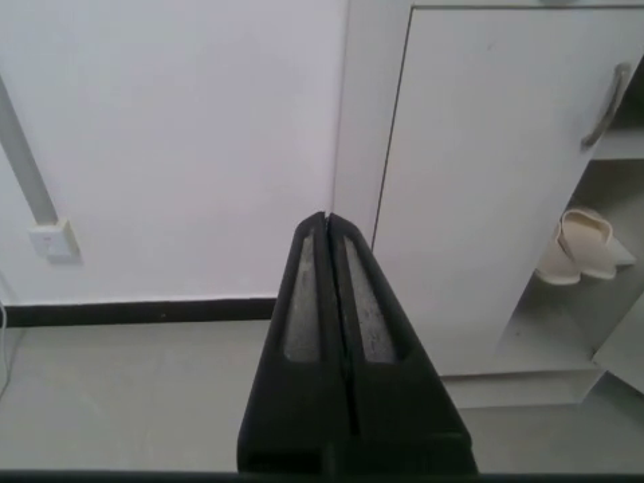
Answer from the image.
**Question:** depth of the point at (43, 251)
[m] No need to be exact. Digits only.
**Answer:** 0.74

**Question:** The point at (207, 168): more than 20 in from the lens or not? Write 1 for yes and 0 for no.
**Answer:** 1

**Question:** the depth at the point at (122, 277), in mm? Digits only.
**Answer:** 825

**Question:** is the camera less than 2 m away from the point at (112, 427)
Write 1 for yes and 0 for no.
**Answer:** 1

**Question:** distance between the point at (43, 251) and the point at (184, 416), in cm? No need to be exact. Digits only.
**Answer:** 39

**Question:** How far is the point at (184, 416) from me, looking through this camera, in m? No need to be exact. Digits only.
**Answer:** 0.77

